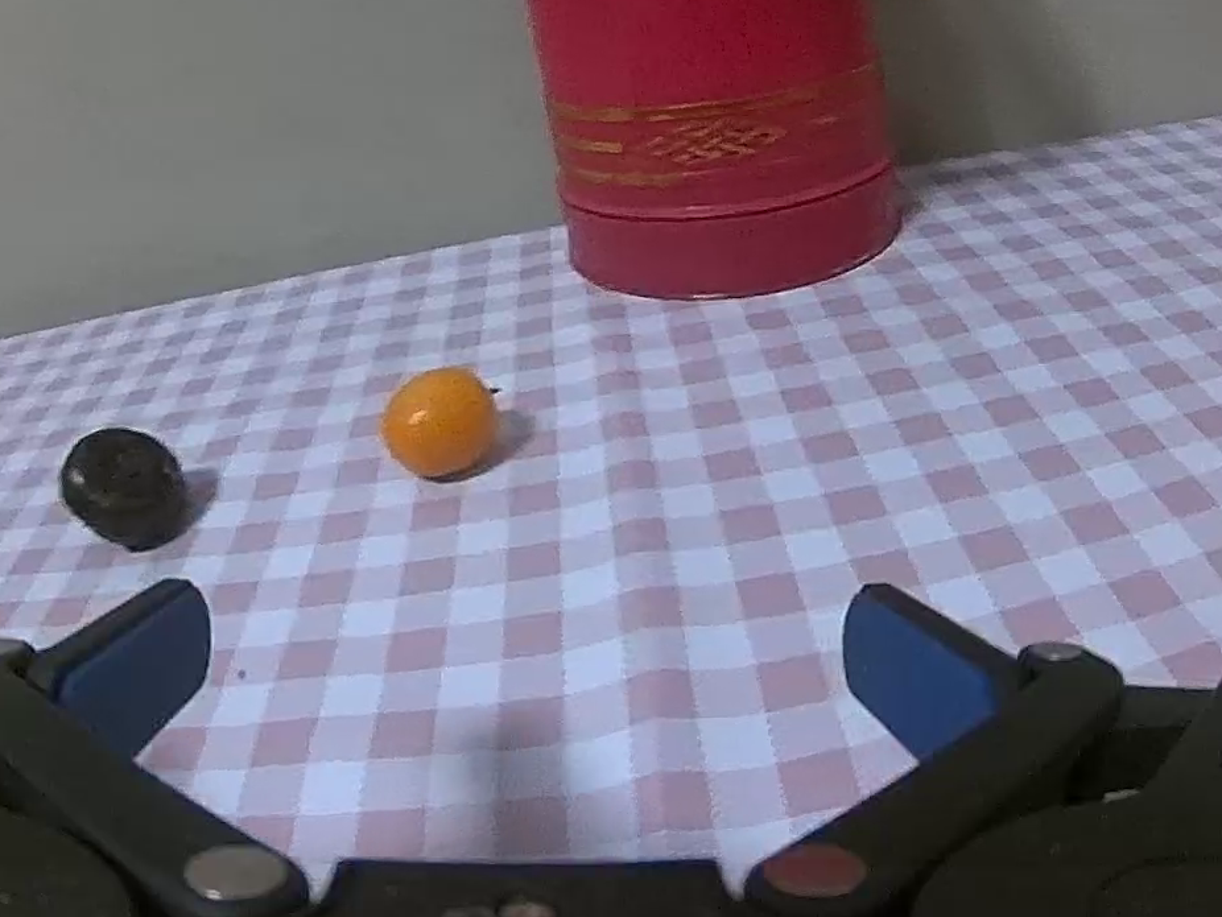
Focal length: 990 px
Operator: If the photo is rotated 180 degrees, on which side of the small orange fruit seen at (440,421) does the dark round fruit seen at (123,487) appear, right or left?
Robot: right
Operator: Once the picture is given a quarter turn to the left, is the small orange fruit seen at (440,421) positioned higher or lower than the dark round fruit seen at (123,487)?
Robot: higher
